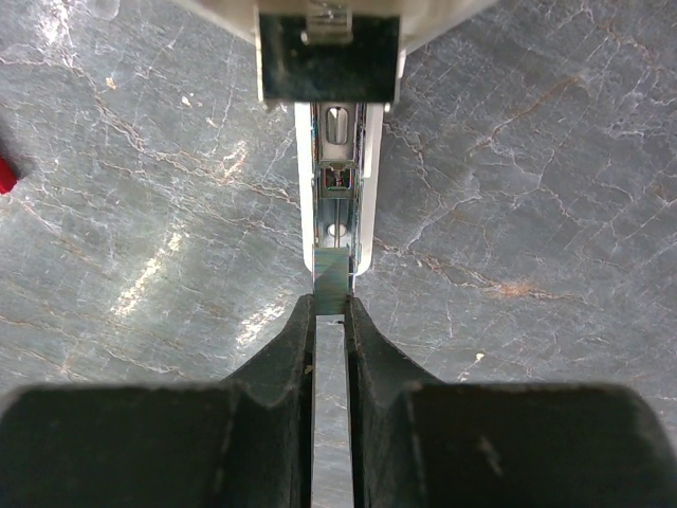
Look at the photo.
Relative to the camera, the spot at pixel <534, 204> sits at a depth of 0.173 meters.
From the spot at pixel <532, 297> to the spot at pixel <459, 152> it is 0.096 meters.
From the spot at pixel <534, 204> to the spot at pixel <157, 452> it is 0.176 meters.
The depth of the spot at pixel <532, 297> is 0.210 meters.
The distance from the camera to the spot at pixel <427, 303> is 0.213 meters.
